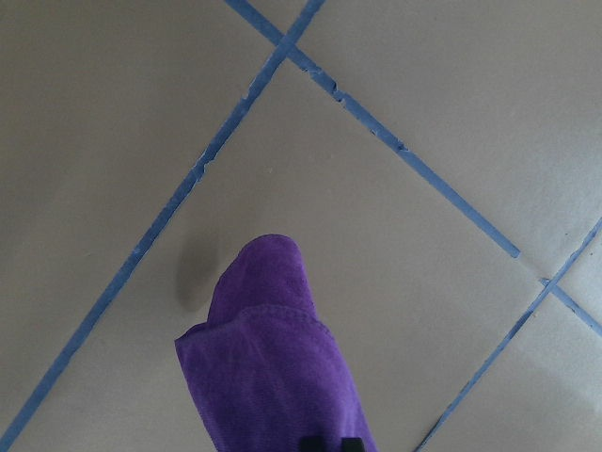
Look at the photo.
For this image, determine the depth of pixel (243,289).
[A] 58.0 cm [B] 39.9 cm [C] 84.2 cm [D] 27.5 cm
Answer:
[D]
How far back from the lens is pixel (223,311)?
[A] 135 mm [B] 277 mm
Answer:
[B]
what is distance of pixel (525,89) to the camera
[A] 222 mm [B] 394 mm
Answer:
[B]
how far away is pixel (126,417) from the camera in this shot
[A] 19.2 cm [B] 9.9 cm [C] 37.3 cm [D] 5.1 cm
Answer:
[C]
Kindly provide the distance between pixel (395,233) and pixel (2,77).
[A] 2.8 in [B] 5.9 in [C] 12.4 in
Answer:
[C]
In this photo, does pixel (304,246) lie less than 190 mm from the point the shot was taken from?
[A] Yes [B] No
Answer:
[B]
